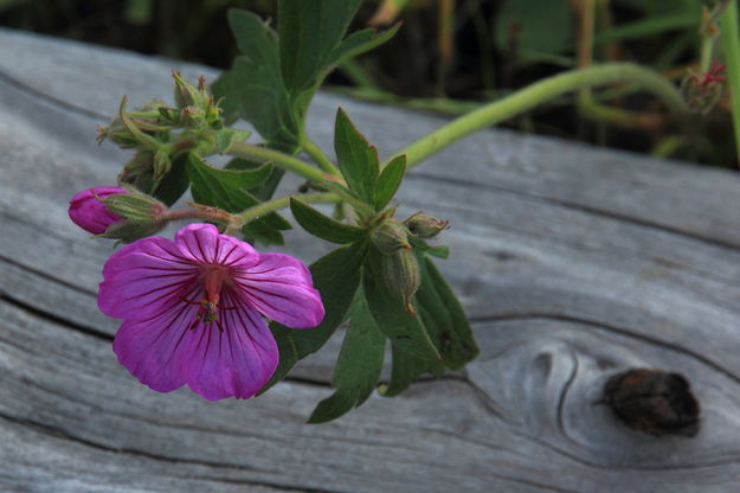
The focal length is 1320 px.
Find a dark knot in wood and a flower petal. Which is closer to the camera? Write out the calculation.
Dark knot in wood: at (652, 402), depth ≈ 22.4 cm
Flower petal: at (232, 353), depth ≈ 18.6 cm
Depths: 18.6 < 22.4
Answer: flower petal
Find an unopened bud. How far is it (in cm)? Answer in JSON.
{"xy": [134, 216], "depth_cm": 18.2}
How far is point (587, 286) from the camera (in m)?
0.244
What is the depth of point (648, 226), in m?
0.254
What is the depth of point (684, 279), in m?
0.245
